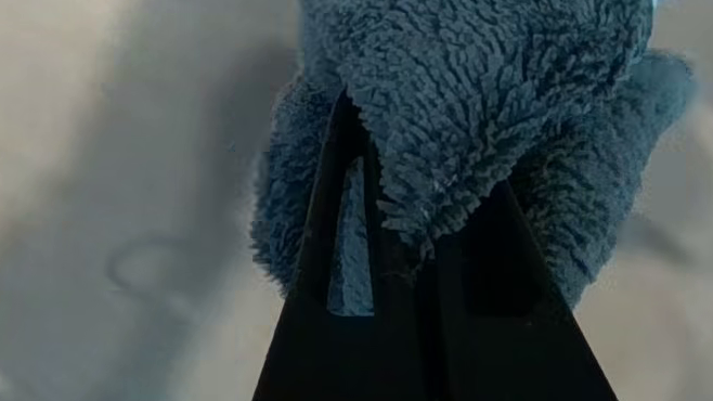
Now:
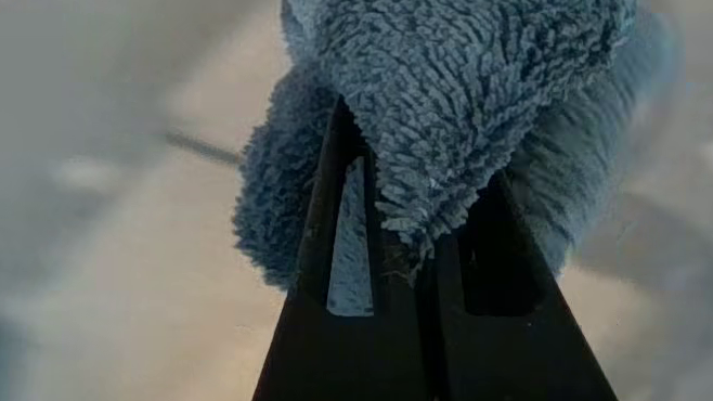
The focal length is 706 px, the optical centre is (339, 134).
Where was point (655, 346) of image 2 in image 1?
out of view
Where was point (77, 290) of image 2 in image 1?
out of view
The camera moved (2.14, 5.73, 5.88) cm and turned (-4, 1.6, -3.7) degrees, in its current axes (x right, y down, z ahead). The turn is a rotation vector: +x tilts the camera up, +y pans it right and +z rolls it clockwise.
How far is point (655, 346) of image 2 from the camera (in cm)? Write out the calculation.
Same point in image 1: out of view, so can't triangulate
Estimated depth: about 29.0 cm
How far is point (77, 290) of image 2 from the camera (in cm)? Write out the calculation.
Same point in image 1: out of view, so can't triangulate
Estimated depth: about 33.6 cm
